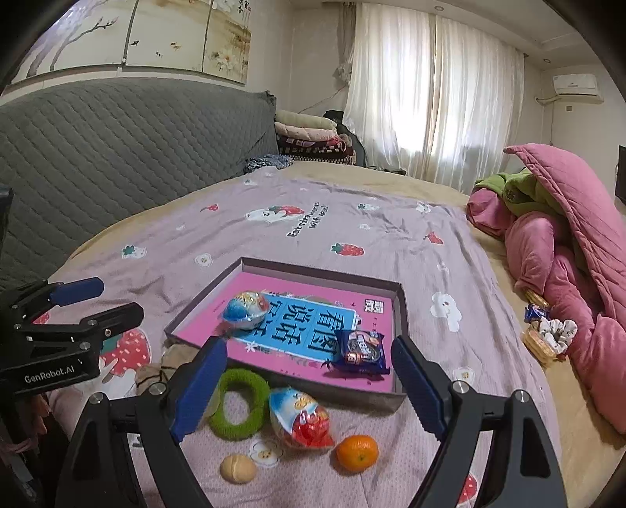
(1) Can you see the small beige bun? Answer in JSON.
Solution: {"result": true}
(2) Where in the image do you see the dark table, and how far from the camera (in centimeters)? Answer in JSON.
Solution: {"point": null, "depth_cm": null}
(3) Is there a blue wrapped egg toy in view? Answer in JSON.
Solution: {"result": true}
(4) At which pixel can you see a dark blue cookie pack, and how far away, in centimeters? Answer in JSON.
Solution: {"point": [361, 347], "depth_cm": 27.1}
